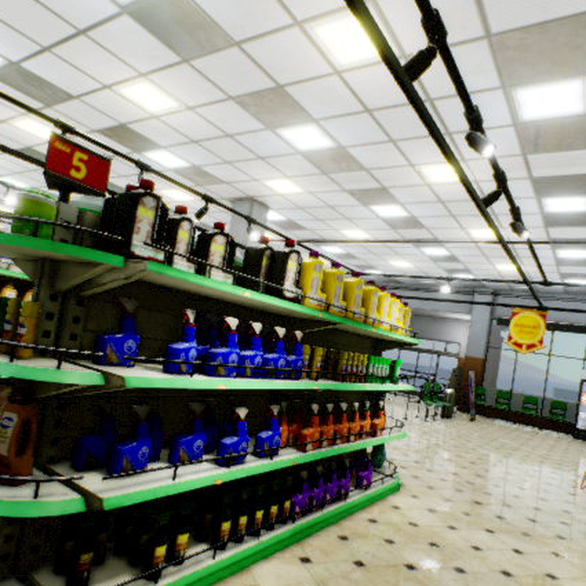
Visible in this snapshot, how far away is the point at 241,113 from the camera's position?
710cm

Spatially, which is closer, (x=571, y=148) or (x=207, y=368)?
(x=207, y=368)

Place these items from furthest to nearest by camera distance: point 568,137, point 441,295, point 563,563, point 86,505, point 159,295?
point 441,295 > point 568,137 > point 563,563 > point 159,295 > point 86,505

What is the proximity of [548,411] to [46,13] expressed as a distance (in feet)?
58.1

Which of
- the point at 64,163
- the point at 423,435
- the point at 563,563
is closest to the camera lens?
the point at 64,163

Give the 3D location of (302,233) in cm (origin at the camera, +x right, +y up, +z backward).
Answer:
(32, 177, -1383)

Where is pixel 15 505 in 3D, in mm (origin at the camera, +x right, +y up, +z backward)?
(-1237, -956, -1930)

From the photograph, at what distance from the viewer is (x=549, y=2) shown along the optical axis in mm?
4108

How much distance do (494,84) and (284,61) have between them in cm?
251

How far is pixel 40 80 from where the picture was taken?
7.21 m

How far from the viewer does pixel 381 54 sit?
1.93 metres

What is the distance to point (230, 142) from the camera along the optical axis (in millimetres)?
8215

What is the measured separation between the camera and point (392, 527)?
416cm

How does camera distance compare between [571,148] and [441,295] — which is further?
[441,295]

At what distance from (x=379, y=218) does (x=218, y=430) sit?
28.4 feet

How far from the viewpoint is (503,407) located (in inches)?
627

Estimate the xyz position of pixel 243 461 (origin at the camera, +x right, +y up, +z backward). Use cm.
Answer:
(-34, -118, -300)

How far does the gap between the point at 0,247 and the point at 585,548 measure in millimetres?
5801

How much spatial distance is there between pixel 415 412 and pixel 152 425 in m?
12.9

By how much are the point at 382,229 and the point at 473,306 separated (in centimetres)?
777

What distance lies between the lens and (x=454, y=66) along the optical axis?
2606mm

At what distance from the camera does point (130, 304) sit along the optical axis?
259 centimetres

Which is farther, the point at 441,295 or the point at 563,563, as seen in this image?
the point at 441,295
